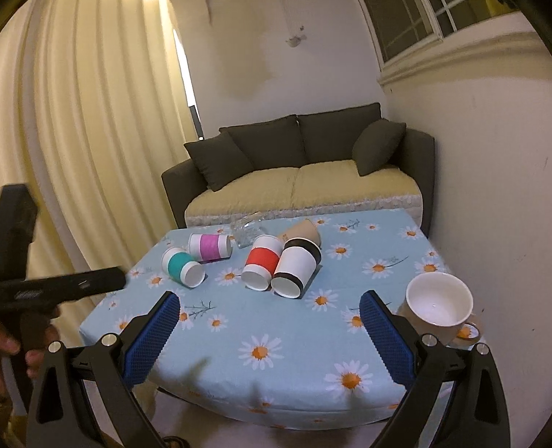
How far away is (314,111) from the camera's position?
4.566ft

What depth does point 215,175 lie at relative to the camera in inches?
46.66

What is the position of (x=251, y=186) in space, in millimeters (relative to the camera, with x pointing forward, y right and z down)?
(1132, -125, -192)

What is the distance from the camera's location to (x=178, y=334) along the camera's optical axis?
32.7 cm

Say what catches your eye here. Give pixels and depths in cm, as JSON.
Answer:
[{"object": "mug", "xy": [439, 306], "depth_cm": 22.4}]

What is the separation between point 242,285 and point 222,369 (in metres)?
0.19

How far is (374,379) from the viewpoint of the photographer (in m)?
0.20

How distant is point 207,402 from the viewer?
281mm

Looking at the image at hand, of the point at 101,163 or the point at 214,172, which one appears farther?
the point at 214,172

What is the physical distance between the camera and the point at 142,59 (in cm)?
98.7

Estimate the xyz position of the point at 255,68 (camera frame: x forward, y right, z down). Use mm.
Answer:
(1313, -135, -1117)

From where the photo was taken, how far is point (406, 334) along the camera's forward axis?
0.228ft

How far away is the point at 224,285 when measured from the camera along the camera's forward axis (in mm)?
437

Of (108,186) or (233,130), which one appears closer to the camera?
(108,186)

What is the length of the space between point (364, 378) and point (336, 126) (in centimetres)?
130.8

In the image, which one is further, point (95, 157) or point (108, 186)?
point (108, 186)

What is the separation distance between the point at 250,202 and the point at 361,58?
1265 millimetres

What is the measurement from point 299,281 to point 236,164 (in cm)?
107.4
